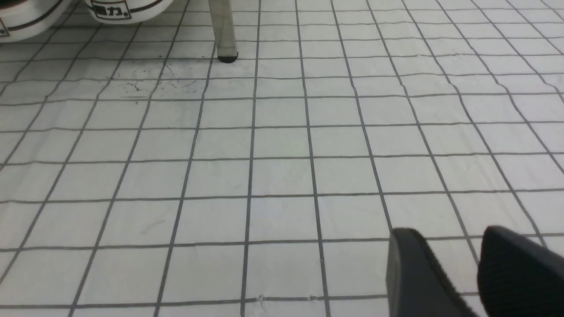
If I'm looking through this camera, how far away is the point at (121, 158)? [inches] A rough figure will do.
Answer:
13 inches.
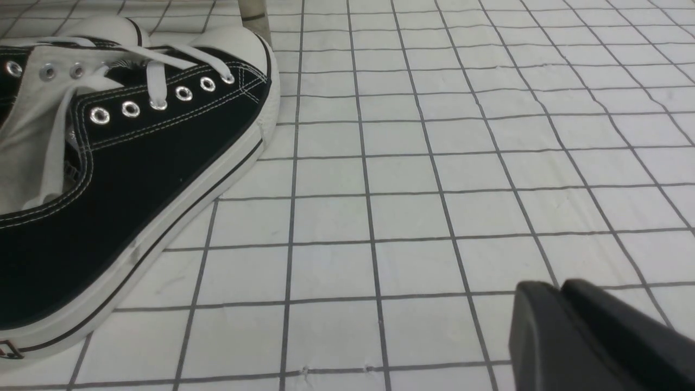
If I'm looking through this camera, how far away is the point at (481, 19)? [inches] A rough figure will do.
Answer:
20 inches.
